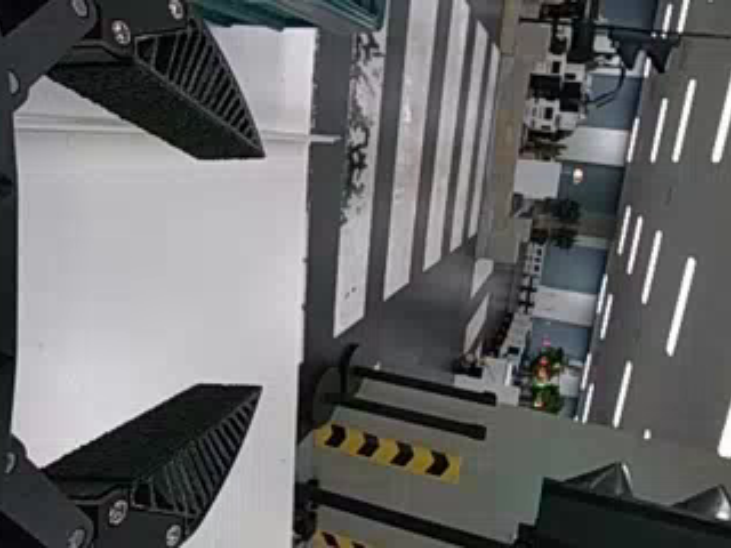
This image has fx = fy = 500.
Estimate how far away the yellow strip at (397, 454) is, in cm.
265.2
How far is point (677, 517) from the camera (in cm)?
158.1
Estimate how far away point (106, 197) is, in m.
0.37
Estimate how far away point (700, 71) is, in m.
7.21
